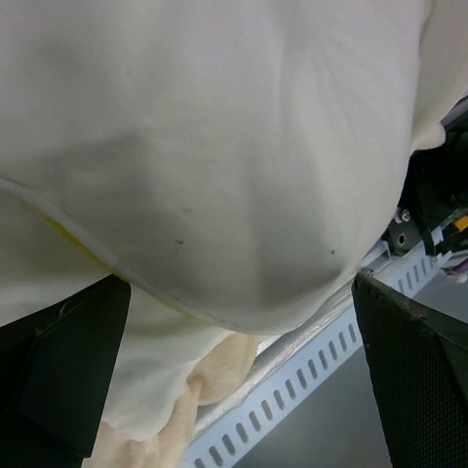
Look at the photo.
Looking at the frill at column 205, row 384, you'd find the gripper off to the right in this shot.
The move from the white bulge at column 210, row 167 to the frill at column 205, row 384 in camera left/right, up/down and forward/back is 0.9 centimeters to the left, 10.7 centimeters down and 10.3 centimeters forward.
